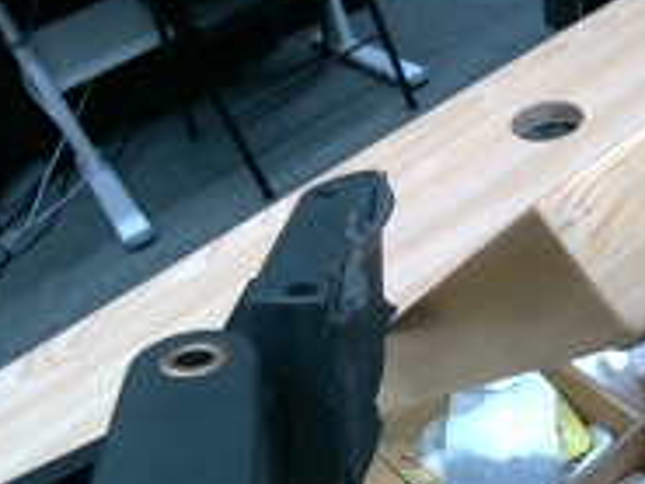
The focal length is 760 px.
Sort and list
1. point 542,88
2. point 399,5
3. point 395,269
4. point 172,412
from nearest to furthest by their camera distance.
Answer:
point 172,412 < point 395,269 < point 542,88 < point 399,5

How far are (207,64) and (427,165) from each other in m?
1.89

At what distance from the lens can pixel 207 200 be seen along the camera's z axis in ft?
6.27

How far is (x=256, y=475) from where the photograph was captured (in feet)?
0.20

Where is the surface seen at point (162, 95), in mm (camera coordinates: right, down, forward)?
(-444, -419, 2306)

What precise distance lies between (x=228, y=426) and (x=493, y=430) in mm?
199

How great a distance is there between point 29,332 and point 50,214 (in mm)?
456

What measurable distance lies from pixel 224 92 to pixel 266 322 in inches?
89.08

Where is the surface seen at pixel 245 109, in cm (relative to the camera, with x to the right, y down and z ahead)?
(-19.8, -36.2, 215.6)

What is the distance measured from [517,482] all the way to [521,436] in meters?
0.02

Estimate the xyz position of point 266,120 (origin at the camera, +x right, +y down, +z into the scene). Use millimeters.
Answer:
(-139, -326, 2099)

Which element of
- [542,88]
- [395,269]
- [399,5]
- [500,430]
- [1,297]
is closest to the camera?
[500,430]

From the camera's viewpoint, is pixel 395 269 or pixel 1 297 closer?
pixel 395 269

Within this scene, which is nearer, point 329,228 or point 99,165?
point 329,228

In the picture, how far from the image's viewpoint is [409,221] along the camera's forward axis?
46.2 centimetres

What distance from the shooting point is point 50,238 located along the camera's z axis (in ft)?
6.57

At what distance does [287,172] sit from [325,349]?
180.8cm

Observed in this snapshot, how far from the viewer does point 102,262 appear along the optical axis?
1847mm

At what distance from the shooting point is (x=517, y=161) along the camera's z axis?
47.4 cm

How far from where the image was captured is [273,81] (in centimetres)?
224.6

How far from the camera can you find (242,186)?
75.19 inches

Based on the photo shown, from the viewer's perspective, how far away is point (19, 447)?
16.62 inches

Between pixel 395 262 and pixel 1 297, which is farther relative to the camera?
pixel 1 297
